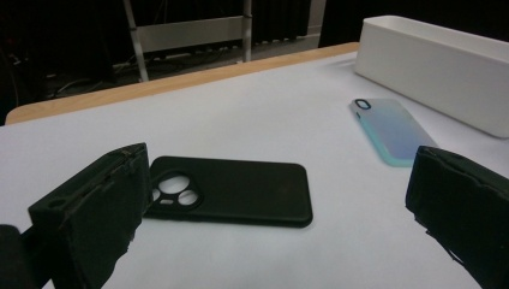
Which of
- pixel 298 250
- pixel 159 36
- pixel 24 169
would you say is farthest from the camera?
pixel 159 36

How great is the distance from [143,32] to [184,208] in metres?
1.605

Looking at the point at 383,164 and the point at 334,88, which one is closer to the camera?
the point at 383,164

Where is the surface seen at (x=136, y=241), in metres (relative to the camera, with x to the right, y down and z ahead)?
(-0.098, 0.080, 0.215)

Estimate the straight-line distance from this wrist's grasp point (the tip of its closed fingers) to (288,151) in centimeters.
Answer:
20.4

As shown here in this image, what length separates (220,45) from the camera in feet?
7.427

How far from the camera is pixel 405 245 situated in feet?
0.726

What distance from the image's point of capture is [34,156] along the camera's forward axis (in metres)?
0.289

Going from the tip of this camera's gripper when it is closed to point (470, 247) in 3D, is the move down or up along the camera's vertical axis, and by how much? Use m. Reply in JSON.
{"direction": "down", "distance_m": 0.019}

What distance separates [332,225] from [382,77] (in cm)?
33.0

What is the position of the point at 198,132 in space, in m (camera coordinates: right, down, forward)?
(-0.072, -0.015, 0.335)

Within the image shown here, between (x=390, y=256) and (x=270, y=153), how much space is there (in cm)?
15.7

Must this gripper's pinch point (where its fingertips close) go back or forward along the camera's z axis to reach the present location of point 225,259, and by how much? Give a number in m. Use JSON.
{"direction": "forward", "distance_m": 0.093}

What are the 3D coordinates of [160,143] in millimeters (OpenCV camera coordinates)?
(-114, -1, 316)

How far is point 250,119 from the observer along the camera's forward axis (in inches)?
14.38

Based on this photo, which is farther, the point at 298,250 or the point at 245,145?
the point at 245,145

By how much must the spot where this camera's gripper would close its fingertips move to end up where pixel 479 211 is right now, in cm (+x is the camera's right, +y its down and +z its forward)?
(4.5, 0.9, -5.0)

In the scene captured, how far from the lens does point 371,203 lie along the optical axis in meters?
0.256

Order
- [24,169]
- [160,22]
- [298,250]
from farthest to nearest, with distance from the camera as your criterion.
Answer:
[160,22], [24,169], [298,250]

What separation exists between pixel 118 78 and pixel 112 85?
0.095 m

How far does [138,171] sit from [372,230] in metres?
0.218

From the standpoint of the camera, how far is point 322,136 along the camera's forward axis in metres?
0.342

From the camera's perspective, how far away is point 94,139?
0.317 m

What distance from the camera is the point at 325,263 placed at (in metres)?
0.207

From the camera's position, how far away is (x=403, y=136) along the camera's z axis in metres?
0.336

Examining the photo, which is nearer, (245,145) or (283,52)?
(245,145)

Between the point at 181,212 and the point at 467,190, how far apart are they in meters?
0.206
